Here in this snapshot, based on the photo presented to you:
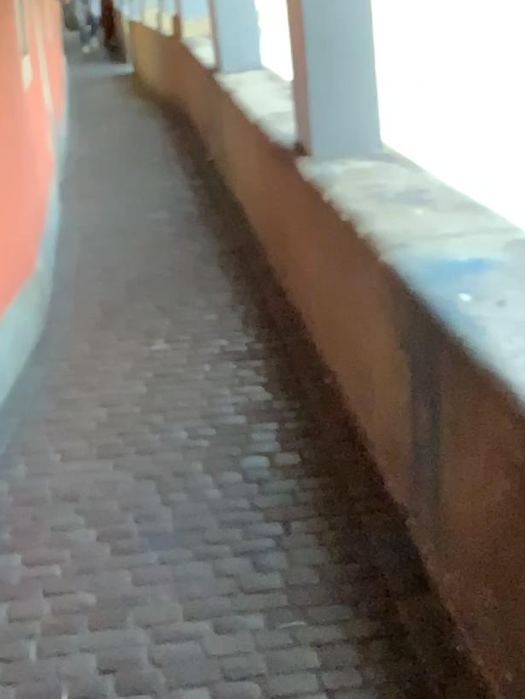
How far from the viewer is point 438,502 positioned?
2914 mm

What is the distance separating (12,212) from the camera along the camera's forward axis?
16.1 feet

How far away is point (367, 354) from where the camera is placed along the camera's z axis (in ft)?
12.9

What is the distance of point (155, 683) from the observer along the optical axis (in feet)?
9.02

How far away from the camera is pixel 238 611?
3.02 m

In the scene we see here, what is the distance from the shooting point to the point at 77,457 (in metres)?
3.99

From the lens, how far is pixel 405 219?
12.4 feet

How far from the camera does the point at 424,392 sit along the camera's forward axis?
9.66ft

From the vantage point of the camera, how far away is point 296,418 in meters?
4.15
